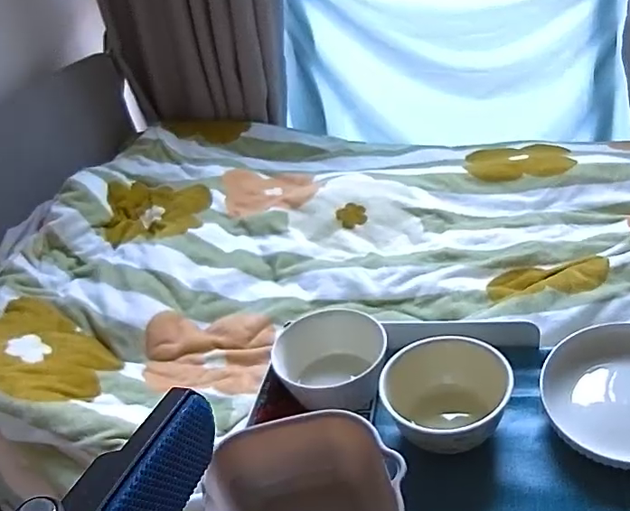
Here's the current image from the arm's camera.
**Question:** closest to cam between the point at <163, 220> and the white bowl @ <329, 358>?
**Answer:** The white bowl @ <329, 358>

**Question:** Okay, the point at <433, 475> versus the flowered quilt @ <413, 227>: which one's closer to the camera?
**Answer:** The point at <433, 475>

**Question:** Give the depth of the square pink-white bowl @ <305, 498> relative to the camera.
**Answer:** 458 mm

